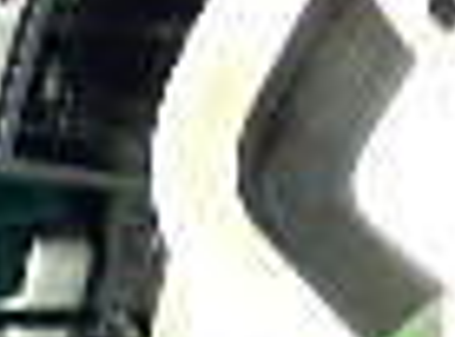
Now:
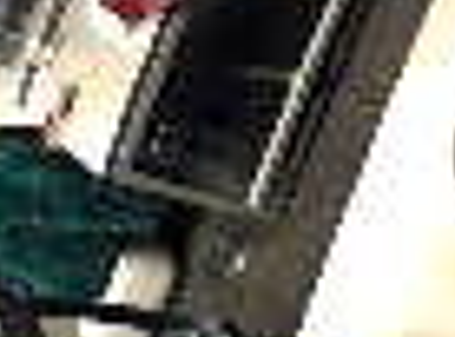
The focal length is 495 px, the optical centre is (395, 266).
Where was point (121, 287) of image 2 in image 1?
[35, 282]
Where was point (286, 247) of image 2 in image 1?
hidden
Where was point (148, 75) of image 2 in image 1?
[23, 49]
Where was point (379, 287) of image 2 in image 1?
[214, 332]
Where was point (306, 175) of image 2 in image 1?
hidden
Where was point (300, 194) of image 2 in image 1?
hidden
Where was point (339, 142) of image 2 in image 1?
hidden
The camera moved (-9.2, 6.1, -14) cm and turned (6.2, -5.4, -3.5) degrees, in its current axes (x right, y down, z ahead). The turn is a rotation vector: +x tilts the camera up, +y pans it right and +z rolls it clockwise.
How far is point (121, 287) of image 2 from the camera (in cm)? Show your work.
Match in image 1: (35, 282)
Lens distortion: too large to triangulate
Depth by eye ≈ 186.1 cm
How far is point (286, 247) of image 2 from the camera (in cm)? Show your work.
Match in image 1: hidden, so can't triangulate
Depth by eye ≈ 169.6 cm
